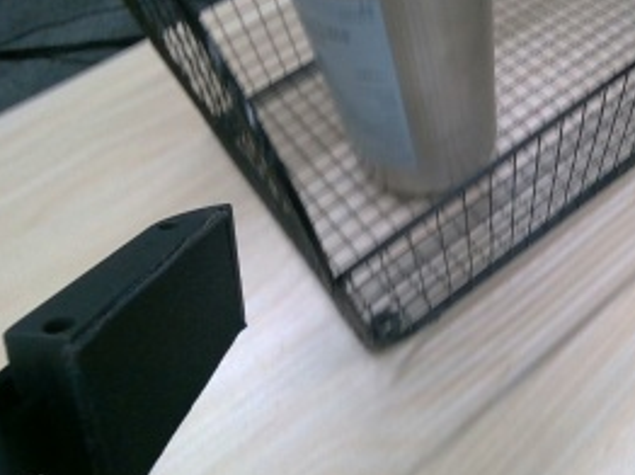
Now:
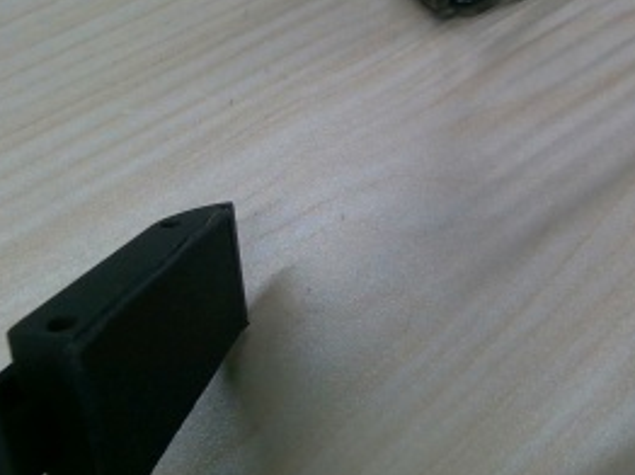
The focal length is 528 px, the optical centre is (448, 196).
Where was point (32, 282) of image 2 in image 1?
out of view
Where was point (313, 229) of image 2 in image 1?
[319, 467]
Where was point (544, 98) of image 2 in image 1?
[423, 391]
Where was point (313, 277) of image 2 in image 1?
out of view
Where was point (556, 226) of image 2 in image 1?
[423, 462]
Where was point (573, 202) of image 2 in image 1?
[432, 449]
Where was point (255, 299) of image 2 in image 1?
out of view
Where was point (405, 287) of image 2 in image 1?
out of view
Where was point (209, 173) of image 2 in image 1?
[271, 439]
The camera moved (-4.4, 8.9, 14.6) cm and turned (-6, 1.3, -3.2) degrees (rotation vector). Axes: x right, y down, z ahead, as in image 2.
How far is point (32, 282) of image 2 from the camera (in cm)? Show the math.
In image 1: out of view, so can't triangulate
Depth ≈ 10.3 cm
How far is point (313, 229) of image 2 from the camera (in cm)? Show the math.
In image 1: (319, 467)
Lens distortion: small
With the camera's turn undone = (319, 467) rotated by (6, -1.3, 3.2) degrees = (300, 394)
Parallax in y = 394 − 229 = 165 px
Pixels from centre = 394 − 196 = 198 px
Depth = (focal length × move down − pixels from centre × move ahead) / parallax = (528 × 8.9 − 198 × 14.6) / 165 = (4699.2 − 2890.8) / 165 = 1808.4 / 165 = 11.0 cm
